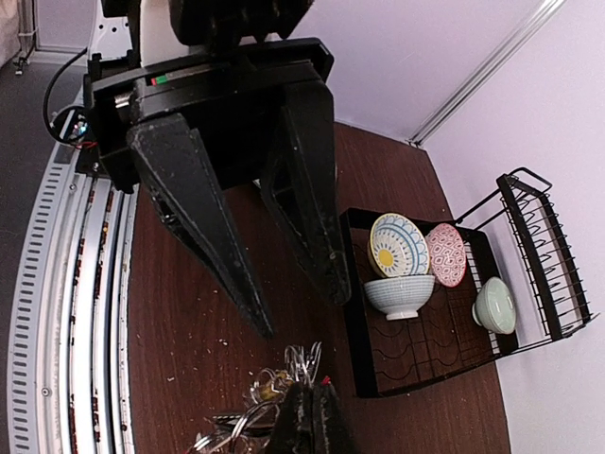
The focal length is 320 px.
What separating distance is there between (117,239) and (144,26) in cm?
33.6

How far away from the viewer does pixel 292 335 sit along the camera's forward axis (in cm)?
42.6

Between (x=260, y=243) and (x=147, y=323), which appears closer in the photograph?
(x=147, y=323)

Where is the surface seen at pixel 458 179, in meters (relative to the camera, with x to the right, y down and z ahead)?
(0.392, -0.115, 0.758)

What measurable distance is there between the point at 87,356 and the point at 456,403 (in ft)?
1.95

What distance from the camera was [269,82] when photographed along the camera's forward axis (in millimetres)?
107

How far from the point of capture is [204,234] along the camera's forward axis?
0.09 meters

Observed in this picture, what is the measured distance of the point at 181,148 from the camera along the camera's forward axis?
9.1 cm

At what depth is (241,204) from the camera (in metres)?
0.49

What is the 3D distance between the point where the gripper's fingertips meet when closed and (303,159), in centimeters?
7.8

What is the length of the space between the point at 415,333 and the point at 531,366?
0.31 metres

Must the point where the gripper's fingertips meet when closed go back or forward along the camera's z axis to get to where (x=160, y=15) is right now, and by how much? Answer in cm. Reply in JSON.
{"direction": "forward", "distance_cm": 2.1}

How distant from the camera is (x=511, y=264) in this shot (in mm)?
607

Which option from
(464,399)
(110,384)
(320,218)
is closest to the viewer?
(320,218)

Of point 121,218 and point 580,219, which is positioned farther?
point 580,219

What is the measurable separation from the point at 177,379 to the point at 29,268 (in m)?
0.23

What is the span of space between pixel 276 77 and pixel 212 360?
13.87 inches

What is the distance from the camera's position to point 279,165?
0.13m

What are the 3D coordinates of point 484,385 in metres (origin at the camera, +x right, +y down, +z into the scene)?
(0.370, 0.336, 0.539)

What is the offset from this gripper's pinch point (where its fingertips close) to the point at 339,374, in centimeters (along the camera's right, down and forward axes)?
(4.6, 16.1, 33.4)

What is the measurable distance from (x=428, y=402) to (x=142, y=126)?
568 mm

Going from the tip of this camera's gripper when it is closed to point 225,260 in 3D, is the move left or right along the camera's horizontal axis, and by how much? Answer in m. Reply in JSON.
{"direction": "left", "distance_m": 0.026}

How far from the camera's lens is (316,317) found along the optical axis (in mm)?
456

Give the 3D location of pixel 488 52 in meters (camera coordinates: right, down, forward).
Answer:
(0.455, -0.429, 0.636)

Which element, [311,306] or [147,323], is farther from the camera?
[311,306]

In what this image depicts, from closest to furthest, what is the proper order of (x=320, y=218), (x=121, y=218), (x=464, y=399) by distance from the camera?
(x=320, y=218), (x=121, y=218), (x=464, y=399)

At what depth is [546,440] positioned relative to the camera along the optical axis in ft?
1.40
